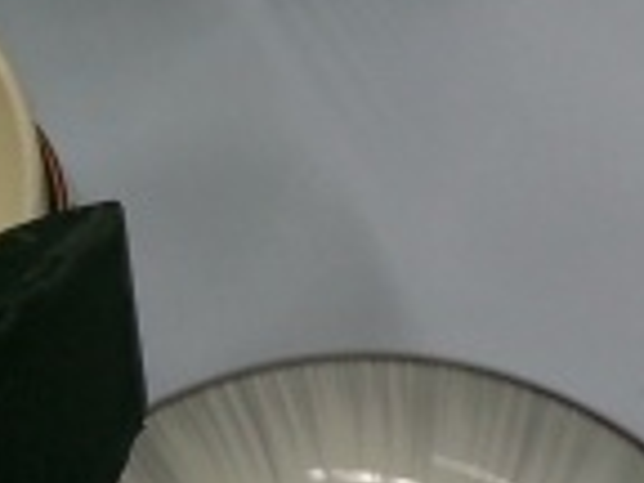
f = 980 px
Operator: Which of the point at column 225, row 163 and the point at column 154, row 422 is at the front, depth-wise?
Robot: The point at column 154, row 422.
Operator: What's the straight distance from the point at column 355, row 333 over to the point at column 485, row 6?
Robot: 113mm.
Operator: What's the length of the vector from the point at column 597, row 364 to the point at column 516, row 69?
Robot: 95mm.
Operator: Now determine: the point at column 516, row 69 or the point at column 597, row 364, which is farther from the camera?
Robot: The point at column 516, row 69.
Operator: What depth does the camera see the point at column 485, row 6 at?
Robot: 296mm.
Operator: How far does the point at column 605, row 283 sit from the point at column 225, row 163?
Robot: 113mm.
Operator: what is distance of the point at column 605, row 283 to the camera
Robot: 244mm.
